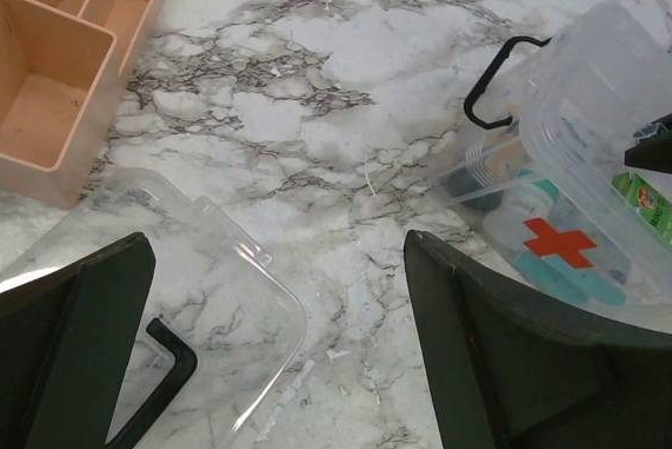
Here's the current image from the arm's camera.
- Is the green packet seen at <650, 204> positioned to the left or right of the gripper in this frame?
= right
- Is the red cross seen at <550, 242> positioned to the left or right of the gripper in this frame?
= right
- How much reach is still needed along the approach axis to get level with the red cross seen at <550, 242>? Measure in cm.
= 10.2
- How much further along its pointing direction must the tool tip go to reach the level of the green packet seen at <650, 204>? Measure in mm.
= 103
